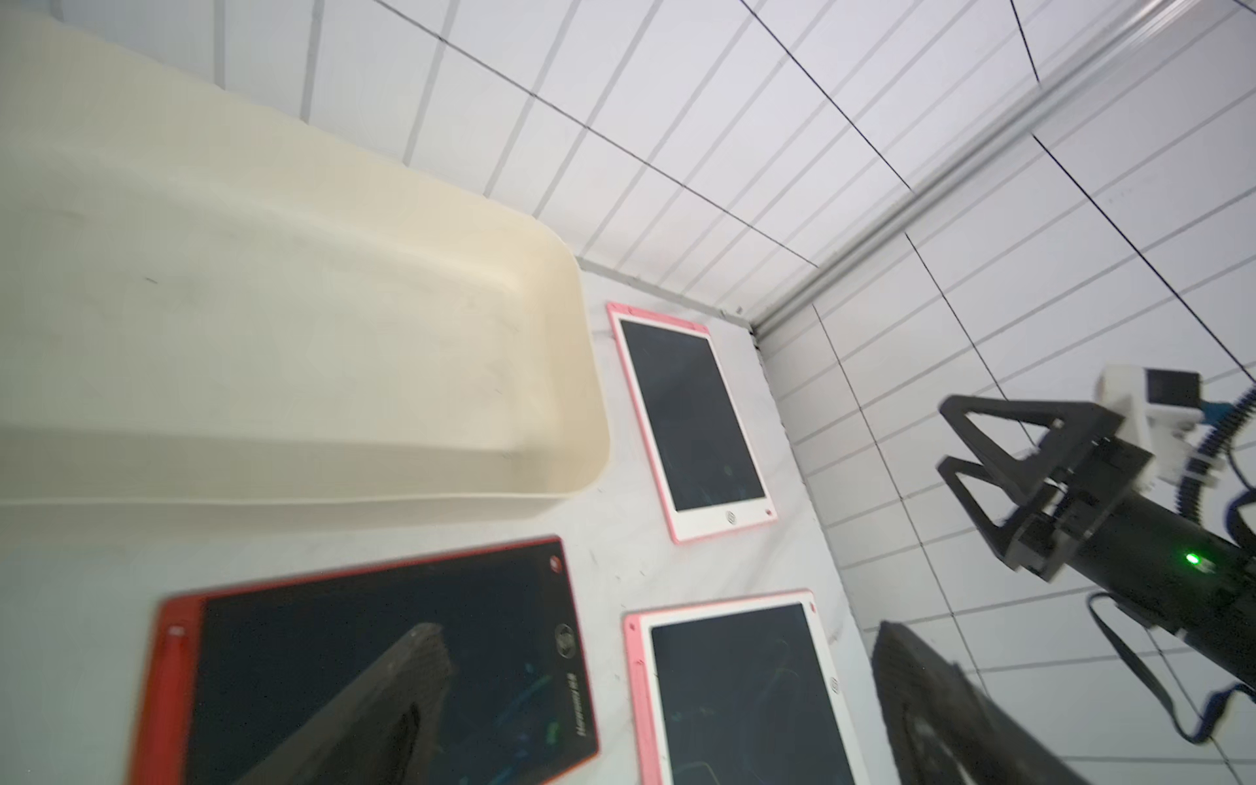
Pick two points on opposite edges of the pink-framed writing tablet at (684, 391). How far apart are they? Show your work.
Physical span ≈ 27.6 cm
Edges: (661, 314), (726, 532)
Apparent span = √((726 − 661)² + (532 − 314)²) = 227 px
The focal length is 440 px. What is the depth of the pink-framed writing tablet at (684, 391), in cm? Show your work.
Depth = focal length × physical span ÷ apparent span = 440 × 27.6 ÷ 227 = 53.5 cm
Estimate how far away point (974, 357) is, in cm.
56.0
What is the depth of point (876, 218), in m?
0.665
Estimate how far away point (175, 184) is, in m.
0.290
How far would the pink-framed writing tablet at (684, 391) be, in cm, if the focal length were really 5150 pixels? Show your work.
Depth = focal length × physical span ÷ apparent span = 5150 × 27.6 ÷ 227 = 626.2 cm
